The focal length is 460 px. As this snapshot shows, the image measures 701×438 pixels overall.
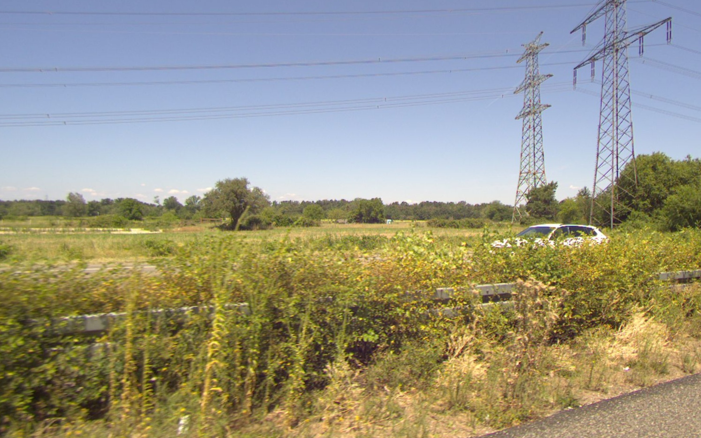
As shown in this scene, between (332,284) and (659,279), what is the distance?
496 centimetres

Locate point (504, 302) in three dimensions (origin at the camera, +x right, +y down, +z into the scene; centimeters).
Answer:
(157, 81, 459)

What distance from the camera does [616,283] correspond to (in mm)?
5325

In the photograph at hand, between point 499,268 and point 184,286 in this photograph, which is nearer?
point 184,286

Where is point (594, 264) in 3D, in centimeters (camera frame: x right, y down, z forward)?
(289, 51, 528)

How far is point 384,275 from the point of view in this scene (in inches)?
159

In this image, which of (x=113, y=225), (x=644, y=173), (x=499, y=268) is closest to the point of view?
(x=499, y=268)

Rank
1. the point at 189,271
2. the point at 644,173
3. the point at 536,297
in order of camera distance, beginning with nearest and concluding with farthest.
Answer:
the point at 189,271
the point at 536,297
the point at 644,173

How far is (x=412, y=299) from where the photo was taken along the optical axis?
424 cm

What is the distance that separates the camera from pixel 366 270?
402 cm

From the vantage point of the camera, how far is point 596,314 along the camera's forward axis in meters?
5.30

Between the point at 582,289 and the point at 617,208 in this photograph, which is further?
the point at 617,208

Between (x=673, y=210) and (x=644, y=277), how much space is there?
2520 inches

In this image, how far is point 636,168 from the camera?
70.7 m

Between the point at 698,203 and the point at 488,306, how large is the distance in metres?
66.3

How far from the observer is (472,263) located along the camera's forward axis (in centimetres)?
503

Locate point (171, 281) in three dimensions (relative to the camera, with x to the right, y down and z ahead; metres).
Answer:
(-1.41, 0.47, 3.79)

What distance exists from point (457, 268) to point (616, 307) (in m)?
2.46

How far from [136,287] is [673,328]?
5780 mm

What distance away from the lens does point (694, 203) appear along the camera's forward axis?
5548 centimetres

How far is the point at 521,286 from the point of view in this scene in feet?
13.2

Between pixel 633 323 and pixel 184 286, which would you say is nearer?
pixel 184 286

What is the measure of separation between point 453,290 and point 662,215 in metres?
72.2
